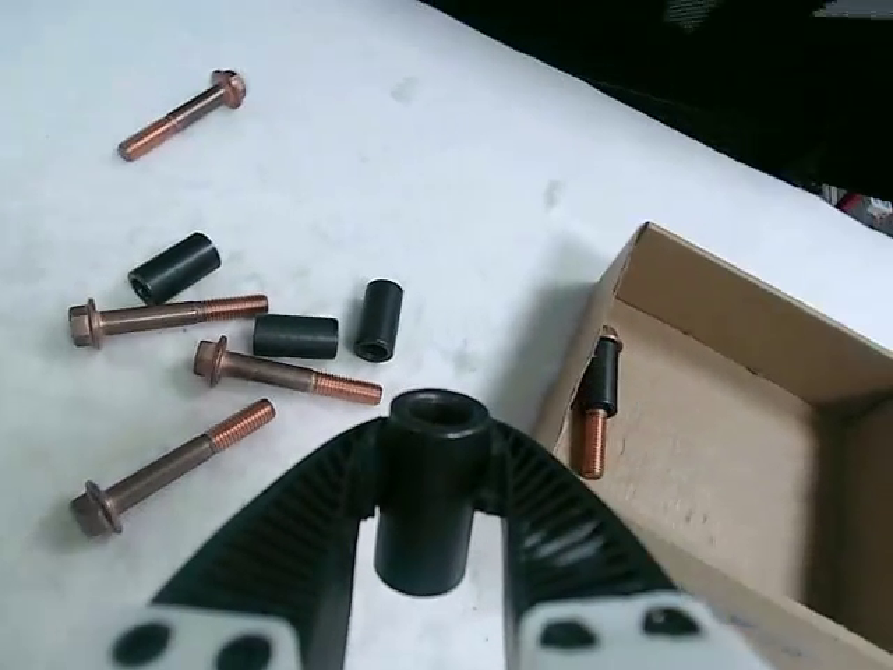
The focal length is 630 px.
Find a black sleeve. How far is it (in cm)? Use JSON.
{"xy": [422, 489], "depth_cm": 12.1}
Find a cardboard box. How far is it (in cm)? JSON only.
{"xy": [755, 328], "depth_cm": 30.8}
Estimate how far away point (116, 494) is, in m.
0.21
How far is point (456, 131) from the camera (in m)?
0.37
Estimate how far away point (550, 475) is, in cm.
11.1
